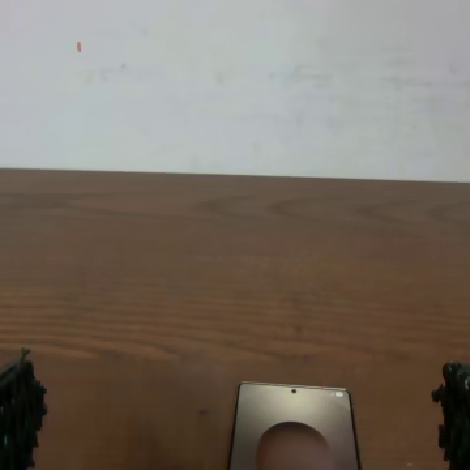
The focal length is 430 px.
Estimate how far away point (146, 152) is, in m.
0.605
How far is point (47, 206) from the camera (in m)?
0.514
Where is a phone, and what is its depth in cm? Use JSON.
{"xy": [294, 431], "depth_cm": 26.4}
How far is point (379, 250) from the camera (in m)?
0.459
